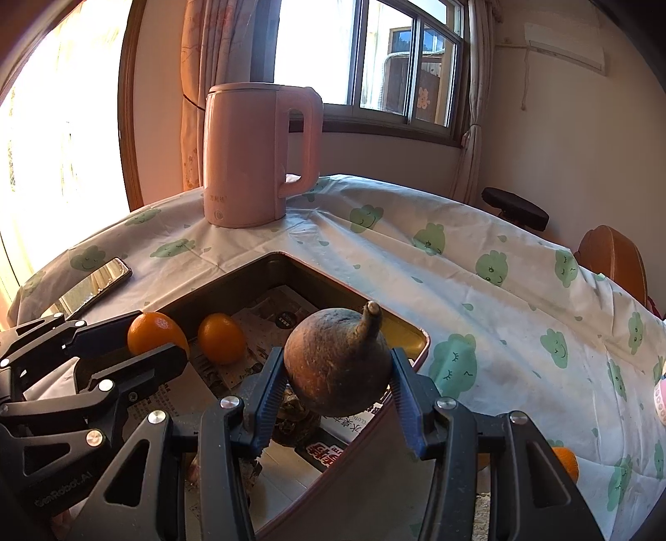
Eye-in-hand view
Q: Who's farther from the camera here, point (x=446, y=195) or point (x=190, y=160)?
A: point (x=446, y=195)
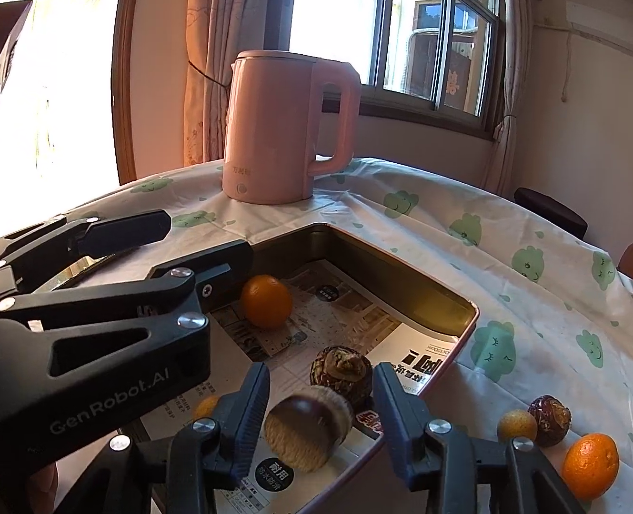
Q: Who's farther from the camera here, point (x=204, y=424) or point (x=436, y=140)?
A: point (x=436, y=140)
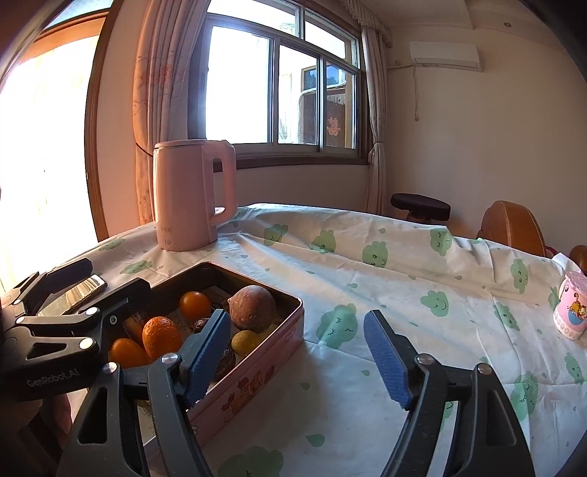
Q: Who's farther from the camera here, point (x=237, y=295) or point (x=201, y=83)?
A: point (x=201, y=83)
